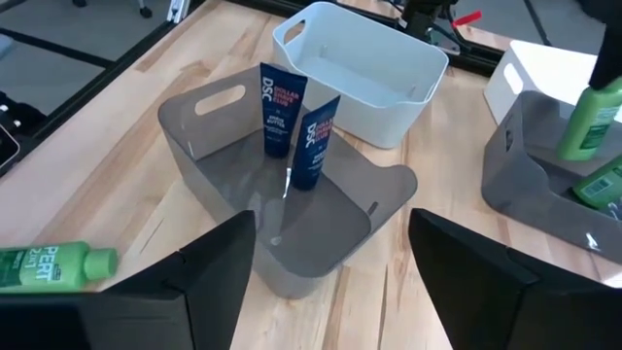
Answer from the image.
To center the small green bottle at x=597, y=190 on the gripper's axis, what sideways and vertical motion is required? 326 mm to the right; 92 mm down
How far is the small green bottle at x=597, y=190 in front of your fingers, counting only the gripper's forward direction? 240 mm
